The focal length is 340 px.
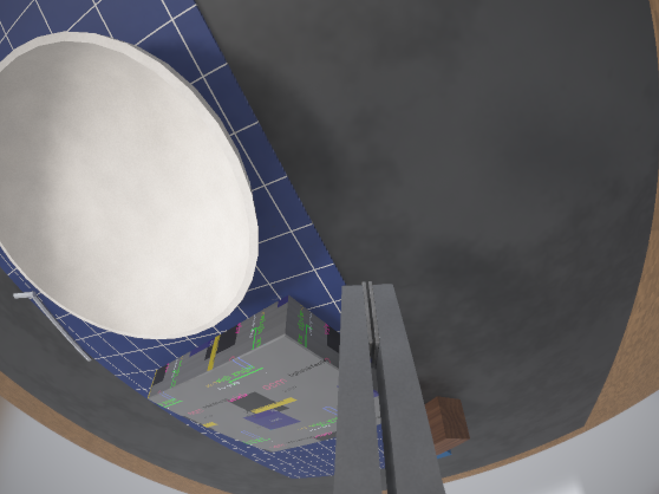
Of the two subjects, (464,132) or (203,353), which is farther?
(203,353)

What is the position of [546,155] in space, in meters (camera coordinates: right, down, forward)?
(0.102, -0.042, 0.134)

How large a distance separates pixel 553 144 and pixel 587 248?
0.086 meters

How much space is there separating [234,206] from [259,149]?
0.084 ft

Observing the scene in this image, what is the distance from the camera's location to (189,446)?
373 mm

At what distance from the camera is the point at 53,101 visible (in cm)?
10.0

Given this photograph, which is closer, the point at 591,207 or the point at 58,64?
the point at 58,64

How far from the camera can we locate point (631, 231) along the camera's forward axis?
164 mm

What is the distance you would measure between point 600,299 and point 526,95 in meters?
0.188

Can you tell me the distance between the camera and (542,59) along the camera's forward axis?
107mm

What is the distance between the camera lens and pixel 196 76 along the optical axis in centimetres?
11.1

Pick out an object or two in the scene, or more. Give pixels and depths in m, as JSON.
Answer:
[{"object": "box", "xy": [261, 379], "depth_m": 0.190}, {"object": "hex key", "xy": [51, 316], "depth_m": 0.201}, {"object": "block", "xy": [447, 423], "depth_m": 0.251}, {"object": "bowl", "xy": [113, 186], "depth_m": 0.134}]

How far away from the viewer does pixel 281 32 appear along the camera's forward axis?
10.4cm

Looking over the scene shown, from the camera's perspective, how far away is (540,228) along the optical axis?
161 millimetres

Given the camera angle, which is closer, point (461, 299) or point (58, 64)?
point (58, 64)

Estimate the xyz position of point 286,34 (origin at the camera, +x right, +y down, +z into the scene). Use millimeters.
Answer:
(-16, -76, 105)

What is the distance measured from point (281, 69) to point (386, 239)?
92mm

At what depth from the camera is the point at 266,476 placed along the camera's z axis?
0.463 m
